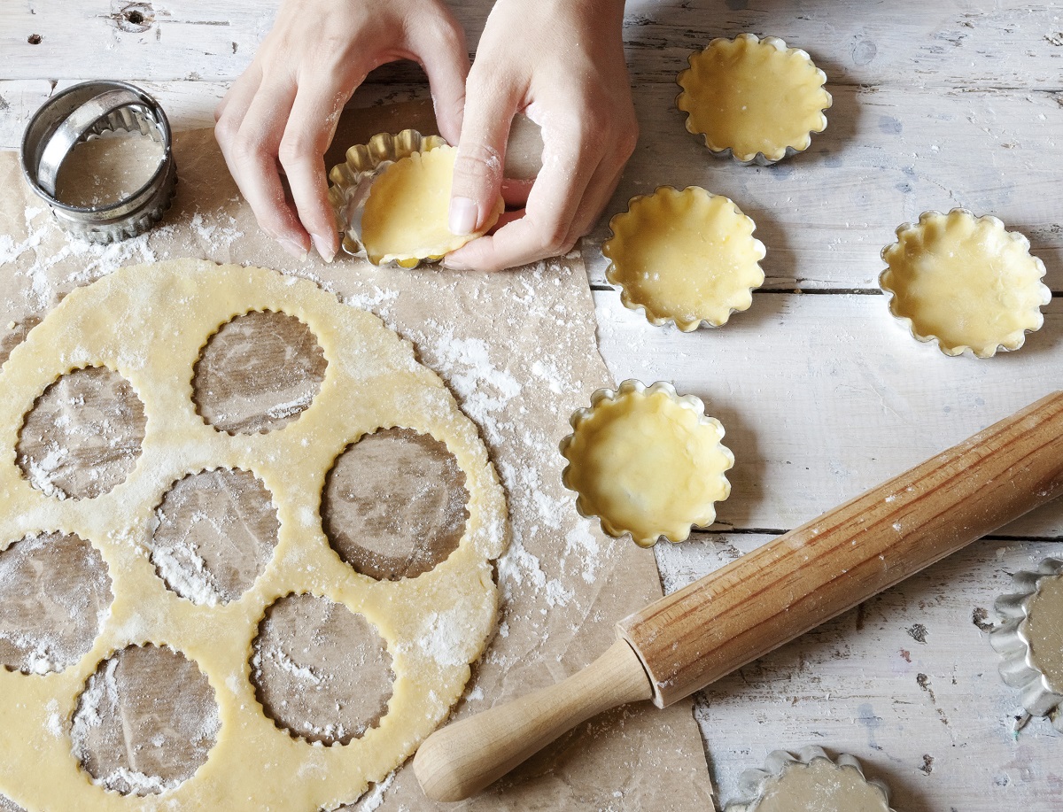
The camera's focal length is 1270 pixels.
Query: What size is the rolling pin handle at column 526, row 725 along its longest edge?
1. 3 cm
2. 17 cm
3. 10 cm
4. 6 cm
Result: 3
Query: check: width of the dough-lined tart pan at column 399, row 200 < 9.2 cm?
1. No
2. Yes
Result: 2
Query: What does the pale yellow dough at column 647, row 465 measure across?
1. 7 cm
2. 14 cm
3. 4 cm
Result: 1
